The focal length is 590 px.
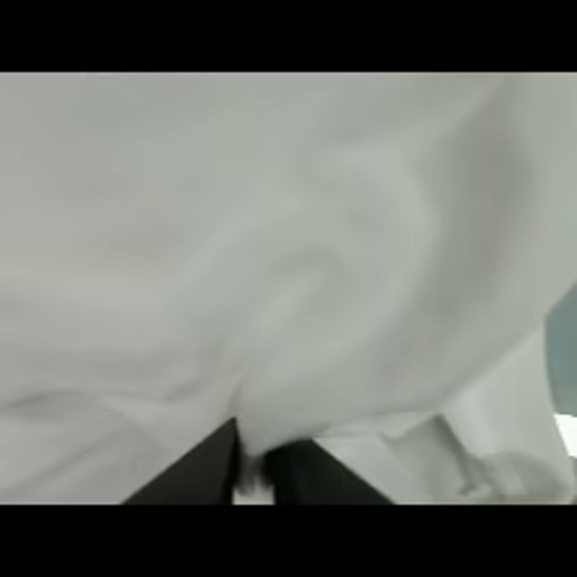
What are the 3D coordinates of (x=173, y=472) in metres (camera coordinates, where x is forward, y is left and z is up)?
(0.148, 0.019, -0.038)

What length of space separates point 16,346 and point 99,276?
0.044 meters

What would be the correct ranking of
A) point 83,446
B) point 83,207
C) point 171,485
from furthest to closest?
point 83,446
point 83,207
point 171,485

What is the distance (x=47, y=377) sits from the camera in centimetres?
21.3

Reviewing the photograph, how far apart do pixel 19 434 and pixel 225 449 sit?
0.117 metres

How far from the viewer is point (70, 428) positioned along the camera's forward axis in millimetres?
230

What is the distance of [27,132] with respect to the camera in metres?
0.172

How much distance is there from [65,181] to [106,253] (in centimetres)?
2.5

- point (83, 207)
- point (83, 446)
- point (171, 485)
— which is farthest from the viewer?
point (83, 446)

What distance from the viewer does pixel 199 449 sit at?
0.165 m

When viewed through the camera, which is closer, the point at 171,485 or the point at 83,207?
the point at 171,485

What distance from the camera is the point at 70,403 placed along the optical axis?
220mm

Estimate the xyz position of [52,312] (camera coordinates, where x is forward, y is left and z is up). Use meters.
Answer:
(0.200, 0.067, 0.003)

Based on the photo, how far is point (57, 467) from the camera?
247 mm

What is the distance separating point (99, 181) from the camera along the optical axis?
0.175 m

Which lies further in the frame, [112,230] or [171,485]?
[112,230]

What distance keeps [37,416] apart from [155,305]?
0.076m

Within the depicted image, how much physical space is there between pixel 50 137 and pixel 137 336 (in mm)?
68

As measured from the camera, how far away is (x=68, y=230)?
187 mm

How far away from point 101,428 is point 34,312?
53mm

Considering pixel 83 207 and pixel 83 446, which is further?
pixel 83 446

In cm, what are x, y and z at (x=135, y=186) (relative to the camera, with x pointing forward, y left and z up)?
(17.4, 3.4, 4.0)

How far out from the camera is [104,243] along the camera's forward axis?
0.615ft
